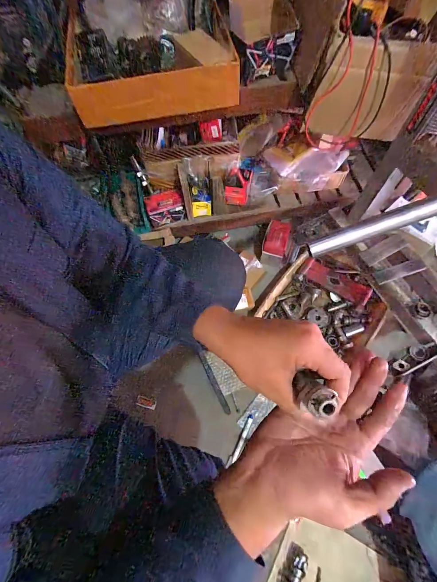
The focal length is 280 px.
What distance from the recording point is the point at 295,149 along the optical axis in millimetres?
821

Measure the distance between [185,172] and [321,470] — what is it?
0.68m

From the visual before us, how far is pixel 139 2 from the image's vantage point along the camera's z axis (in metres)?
0.53

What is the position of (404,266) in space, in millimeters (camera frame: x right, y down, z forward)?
(427, -55, 635)

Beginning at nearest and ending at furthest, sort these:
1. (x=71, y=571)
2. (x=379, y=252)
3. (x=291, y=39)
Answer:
(x=71, y=571)
(x=291, y=39)
(x=379, y=252)

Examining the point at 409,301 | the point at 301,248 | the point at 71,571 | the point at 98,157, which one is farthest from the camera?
the point at 301,248

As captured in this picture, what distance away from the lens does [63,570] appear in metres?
0.27

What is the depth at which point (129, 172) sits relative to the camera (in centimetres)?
76.3

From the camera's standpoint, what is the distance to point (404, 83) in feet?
1.50

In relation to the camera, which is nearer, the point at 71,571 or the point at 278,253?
the point at 71,571

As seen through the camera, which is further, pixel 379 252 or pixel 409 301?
pixel 379 252

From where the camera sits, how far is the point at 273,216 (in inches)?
33.79

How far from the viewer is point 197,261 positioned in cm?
67.1

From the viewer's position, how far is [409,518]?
1.735 ft

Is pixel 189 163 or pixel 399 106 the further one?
pixel 189 163

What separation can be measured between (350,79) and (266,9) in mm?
532

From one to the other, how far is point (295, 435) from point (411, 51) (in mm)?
562

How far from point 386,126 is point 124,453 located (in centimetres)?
72.7

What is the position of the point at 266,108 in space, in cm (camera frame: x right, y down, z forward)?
(9.1, -34.8, 52.8)

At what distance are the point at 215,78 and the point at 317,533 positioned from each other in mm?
925

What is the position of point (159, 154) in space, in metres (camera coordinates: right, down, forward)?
(-0.151, -0.350, 0.712)

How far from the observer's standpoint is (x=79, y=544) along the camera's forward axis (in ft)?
0.95

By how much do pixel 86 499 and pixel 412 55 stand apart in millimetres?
760
